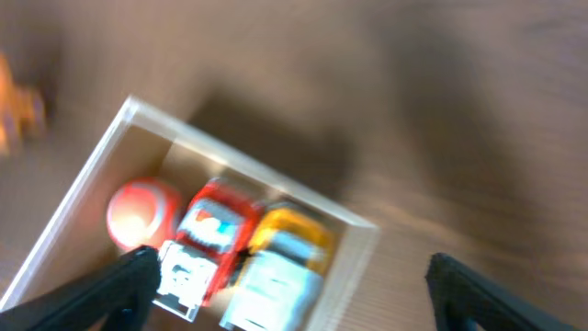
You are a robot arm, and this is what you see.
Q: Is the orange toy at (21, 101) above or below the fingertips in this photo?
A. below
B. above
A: B. above
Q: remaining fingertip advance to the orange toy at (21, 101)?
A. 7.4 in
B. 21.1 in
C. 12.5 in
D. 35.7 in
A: A. 7.4 in
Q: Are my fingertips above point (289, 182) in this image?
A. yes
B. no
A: B. no
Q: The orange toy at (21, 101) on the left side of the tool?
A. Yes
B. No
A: A. Yes
